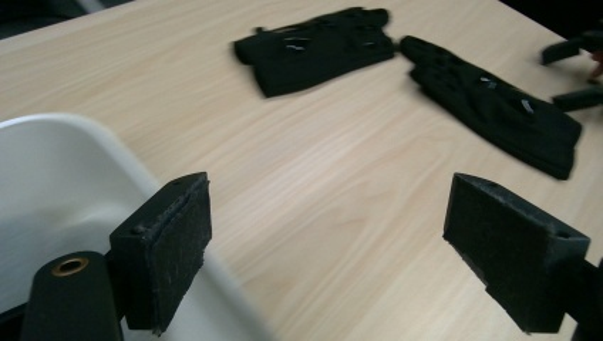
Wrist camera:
**Is the spot at pixel (415, 34) less than 25 cm away from where the picture was taken?**
No

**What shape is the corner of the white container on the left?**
Smoothly rounded

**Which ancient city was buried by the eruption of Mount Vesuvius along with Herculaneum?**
Pompeii was buried along with Herculaneum when Mount Vesuvius erupted in 79 AD.

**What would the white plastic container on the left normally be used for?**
It is normally used for holding or storing things.

**depth from camera for the spot at pixel (159, 164)
Answer in centimeters. A rough figure will do.**
26 cm

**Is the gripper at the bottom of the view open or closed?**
The gripper is open, with a wide gap between its two black fingers.

